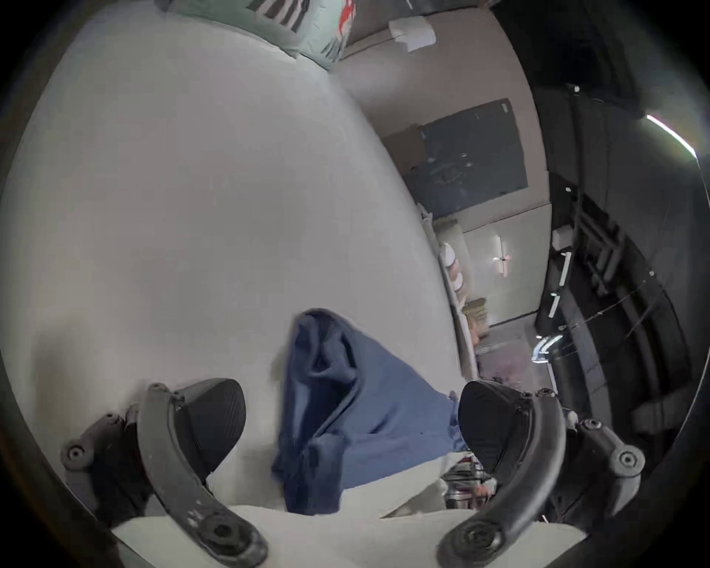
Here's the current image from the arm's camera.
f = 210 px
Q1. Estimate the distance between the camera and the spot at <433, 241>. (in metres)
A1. ~1.30 metres

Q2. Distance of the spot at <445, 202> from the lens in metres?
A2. ~2.89 metres

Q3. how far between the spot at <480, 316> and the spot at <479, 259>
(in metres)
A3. ~1.83 metres

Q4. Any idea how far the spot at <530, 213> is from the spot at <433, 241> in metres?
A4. ~2.99 metres

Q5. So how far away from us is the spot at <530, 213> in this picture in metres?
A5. ~2.66 metres

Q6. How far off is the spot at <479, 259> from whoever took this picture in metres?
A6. ~3.55 metres

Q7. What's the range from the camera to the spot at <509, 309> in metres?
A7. ~4.56 metres

